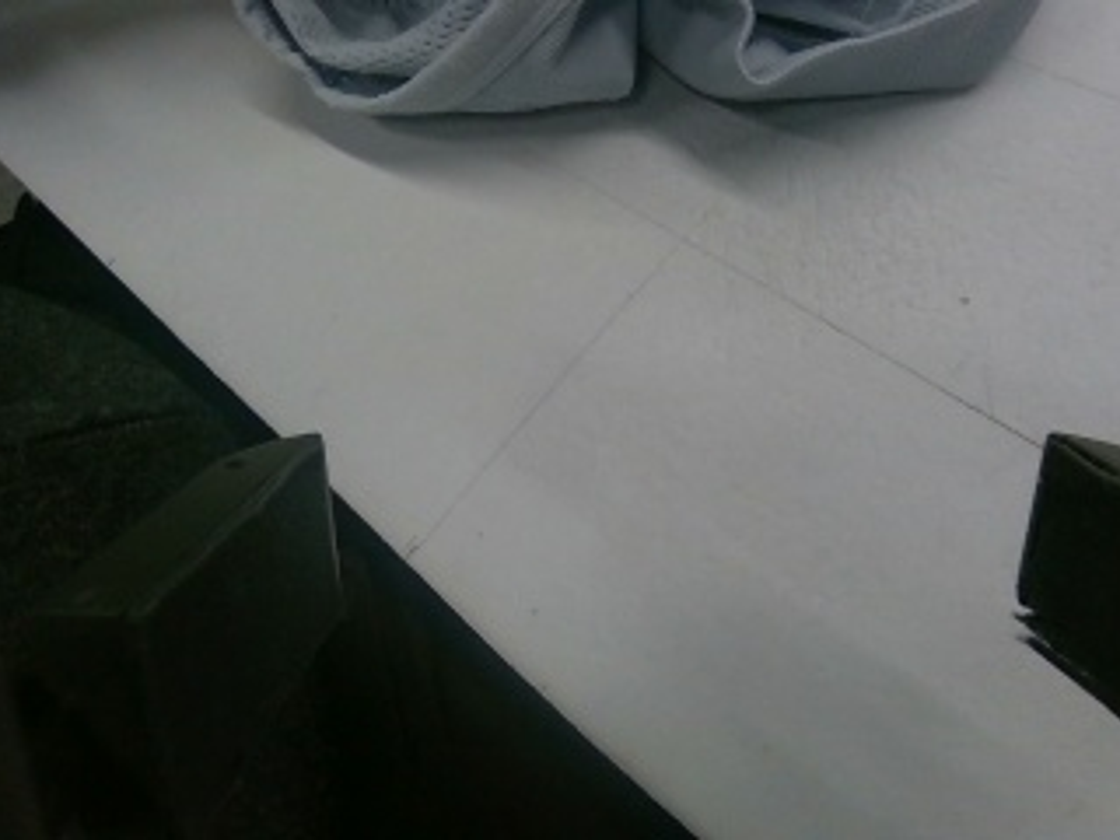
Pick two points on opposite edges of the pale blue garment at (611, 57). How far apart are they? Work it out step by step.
Real span ≈ 20.8 cm
Edge pixels: (285, 57), (995, 57)
Span in the image = 995 - 285 = 710 px
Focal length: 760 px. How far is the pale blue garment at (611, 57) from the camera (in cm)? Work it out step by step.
Distance from the camera = focal length * real span / span in the image = 760 * 20.8 / 710 = 22.3 cm
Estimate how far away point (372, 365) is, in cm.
21.2
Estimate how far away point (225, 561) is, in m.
0.068
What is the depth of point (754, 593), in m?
0.166
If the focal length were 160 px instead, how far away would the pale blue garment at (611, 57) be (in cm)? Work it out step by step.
Distance from the camera = focal length * real span / span in the image = 160 * 20.8 / 710 = 4.7 cm
